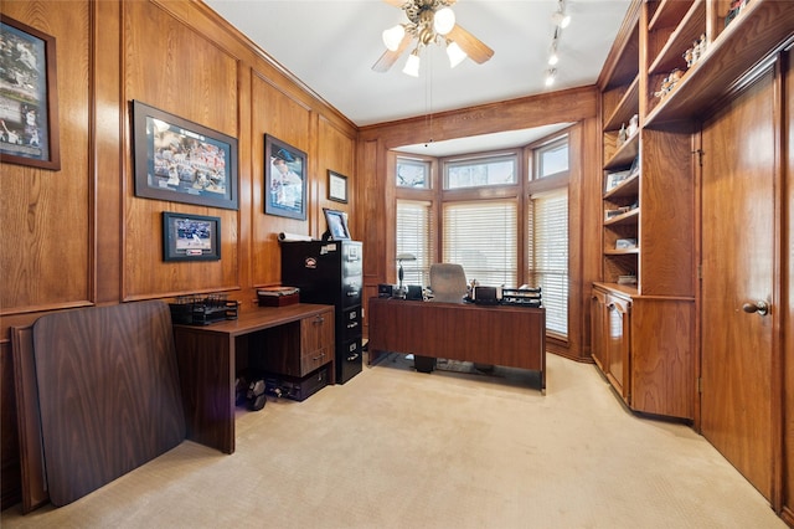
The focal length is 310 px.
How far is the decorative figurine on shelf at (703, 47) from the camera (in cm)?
176.8
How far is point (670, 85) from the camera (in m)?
2.168
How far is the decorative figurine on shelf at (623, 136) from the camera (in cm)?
318.9
